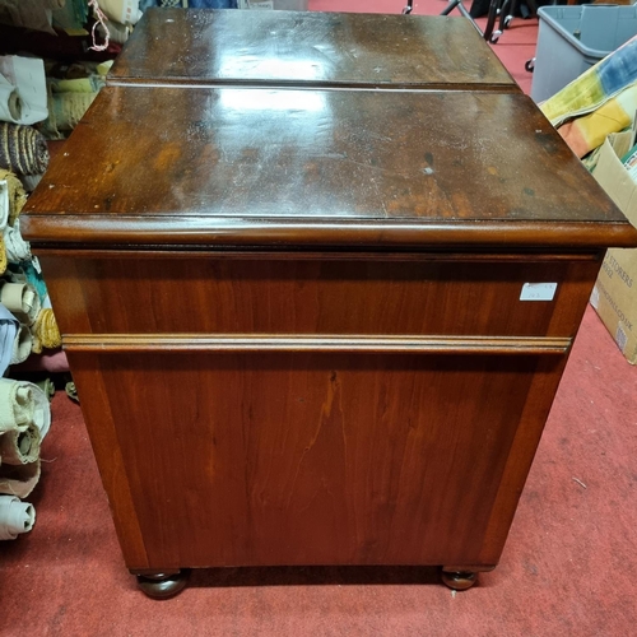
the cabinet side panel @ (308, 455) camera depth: 142.3 centimetres
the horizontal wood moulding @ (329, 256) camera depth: 120.5 centimetres
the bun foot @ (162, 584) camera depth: 160.9 centimetres
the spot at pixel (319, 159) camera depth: 130.8 centimetres
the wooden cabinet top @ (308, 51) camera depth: 165.8 centimetres
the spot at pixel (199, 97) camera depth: 145.8 centimetres
